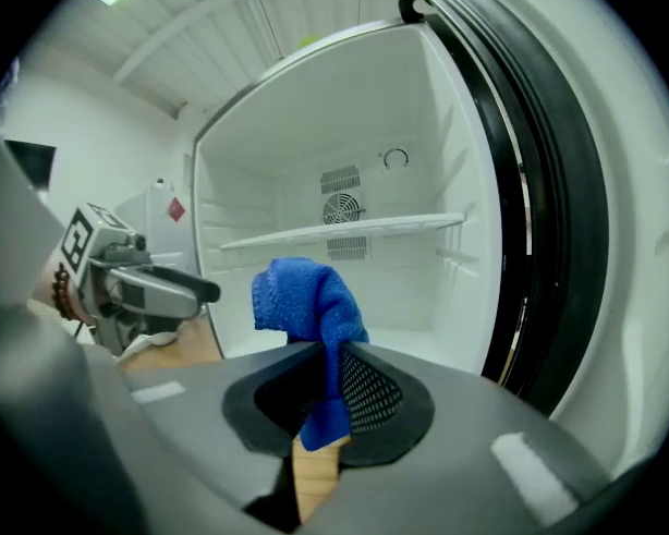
Looking at this photo, what's the depth of the point at (362, 335)? 4.2 inches from the camera.
How far away from the viewer does the point at (271, 116) sit? Close to 7.2 inches.
what's the real distance the point at (478, 173) to the point at (271, 116) Roughly 10.7 inches in a straight line.
From the camera, how far is the point at (478, 173)? 3.1 inches, roughly.
What is the depth value of the point at (252, 182)? The camera is 12.7 inches from the point at (252, 182).
From this vantage point, how far off is the point at (462, 288)? It's about 5.3 inches away.
Measure the point at (202, 186) to the point at (422, 316), straight line. Straight line: 18.7 inches.
Determine the distance from the point at (462, 288) to the point at (362, 335). ~4.3 inches
